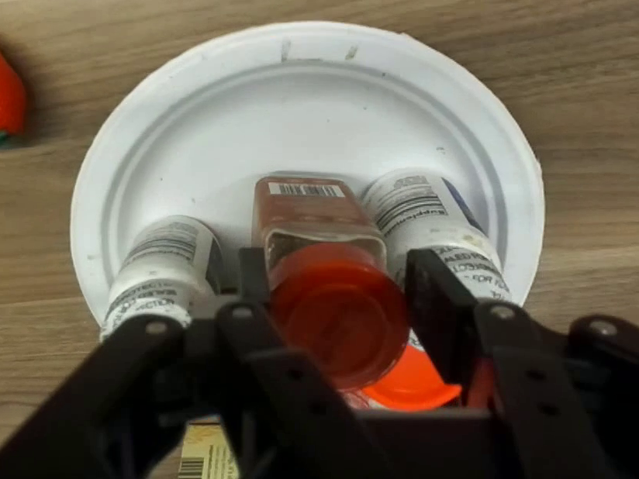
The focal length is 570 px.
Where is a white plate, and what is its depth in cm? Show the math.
Position in the image: (334, 99)
Edge pixels: (77, 177), (533, 157)
Size in the image = √((533 - 77)² + (177 - 157)²) = 456 px
Real size ≈ 19.8 cm
Distance from the camera = focal length × real size / size in the image = 570 × 19.8 / 456 = 24.8 cm
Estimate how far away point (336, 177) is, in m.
0.270
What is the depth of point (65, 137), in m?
0.270
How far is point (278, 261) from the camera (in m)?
0.181
